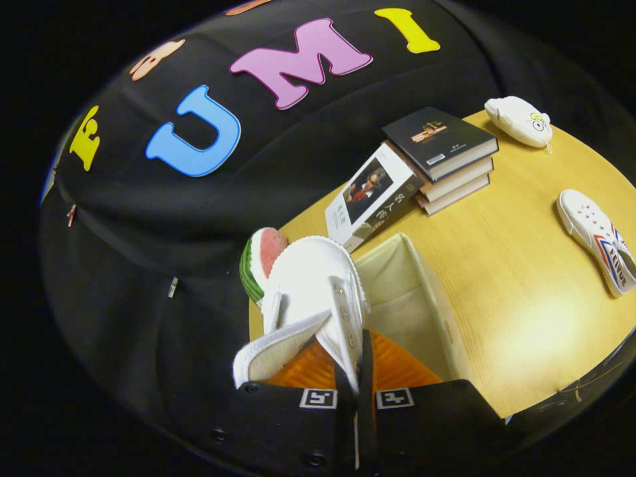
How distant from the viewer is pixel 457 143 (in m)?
0.313

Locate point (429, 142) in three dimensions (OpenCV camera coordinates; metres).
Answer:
(0.217, -0.231, 0.363)

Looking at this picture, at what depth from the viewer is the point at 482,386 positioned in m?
0.183

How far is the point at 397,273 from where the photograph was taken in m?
0.279

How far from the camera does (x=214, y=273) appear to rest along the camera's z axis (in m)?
0.991

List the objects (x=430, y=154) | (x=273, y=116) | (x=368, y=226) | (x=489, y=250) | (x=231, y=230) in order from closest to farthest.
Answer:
(x=489, y=250) → (x=430, y=154) → (x=368, y=226) → (x=273, y=116) → (x=231, y=230)

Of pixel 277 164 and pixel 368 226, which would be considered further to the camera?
pixel 277 164

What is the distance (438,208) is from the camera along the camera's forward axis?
401 mm

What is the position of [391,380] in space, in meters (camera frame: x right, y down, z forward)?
(0.029, 0.073, 0.073)

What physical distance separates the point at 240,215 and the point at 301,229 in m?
0.278

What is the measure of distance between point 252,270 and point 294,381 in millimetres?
475

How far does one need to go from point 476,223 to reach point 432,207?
100mm

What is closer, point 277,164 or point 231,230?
point 277,164

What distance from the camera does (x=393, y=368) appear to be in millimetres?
84

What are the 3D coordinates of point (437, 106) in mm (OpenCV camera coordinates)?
(403, -569, 566)

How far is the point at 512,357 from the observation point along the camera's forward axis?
179 mm

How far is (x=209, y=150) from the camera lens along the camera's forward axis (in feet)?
2.010

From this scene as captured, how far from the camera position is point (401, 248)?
237mm

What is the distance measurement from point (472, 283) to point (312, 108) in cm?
68.3

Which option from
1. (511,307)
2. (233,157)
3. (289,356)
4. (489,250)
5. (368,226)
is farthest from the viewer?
(233,157)

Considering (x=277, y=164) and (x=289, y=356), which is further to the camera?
(x=277, y=164)

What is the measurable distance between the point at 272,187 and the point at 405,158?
1.619 feet

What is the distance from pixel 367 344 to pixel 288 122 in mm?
702
